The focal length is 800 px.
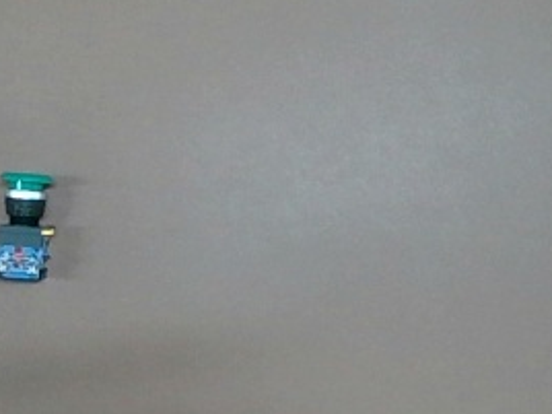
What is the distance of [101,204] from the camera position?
600 mm

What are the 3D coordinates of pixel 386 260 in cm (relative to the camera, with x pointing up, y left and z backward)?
(-4.2, -8.3, -61.4)

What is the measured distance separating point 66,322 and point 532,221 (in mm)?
364

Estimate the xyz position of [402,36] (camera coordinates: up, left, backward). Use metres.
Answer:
(0.127, -0.094, -0.619)

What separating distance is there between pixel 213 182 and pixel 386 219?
0.441 feet

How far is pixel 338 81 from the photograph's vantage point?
0.615m

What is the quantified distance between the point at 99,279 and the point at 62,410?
0.347 ft

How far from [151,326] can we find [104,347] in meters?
0.040

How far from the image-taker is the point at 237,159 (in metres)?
0.608

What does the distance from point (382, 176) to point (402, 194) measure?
21mm

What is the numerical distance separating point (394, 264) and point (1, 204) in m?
0.303

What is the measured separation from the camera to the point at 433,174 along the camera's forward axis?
2.028 feet

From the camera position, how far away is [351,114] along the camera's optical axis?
61.5 centimetres

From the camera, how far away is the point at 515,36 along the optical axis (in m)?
0.625

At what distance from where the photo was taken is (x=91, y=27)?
1.979 feet

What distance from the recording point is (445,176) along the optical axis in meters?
0.619

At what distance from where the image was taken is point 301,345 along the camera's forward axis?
0.608m

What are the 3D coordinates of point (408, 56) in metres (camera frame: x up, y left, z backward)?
(0.112, -0.099, -0.619)
